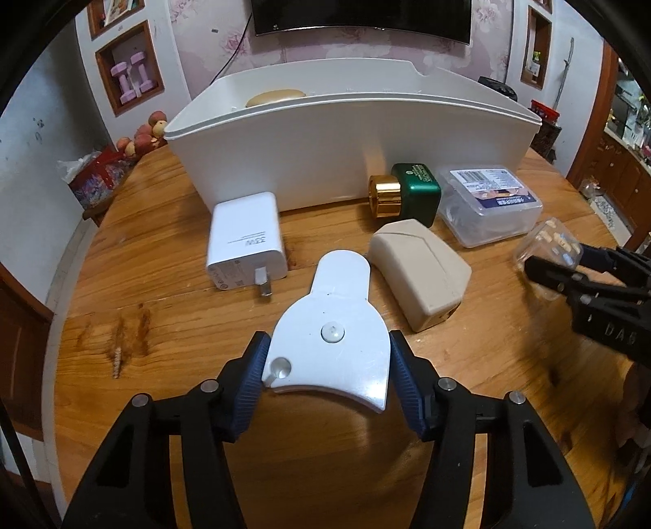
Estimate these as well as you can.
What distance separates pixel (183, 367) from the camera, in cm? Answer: 11.8 centimetres.
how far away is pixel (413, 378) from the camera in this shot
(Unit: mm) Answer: 78 millimetres.
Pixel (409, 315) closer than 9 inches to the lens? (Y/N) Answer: Y.
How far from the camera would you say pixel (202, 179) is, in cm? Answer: 13.8 centimetres.
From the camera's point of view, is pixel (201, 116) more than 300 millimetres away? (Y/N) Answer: N.
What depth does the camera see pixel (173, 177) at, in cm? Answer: 24.1 centimetres.
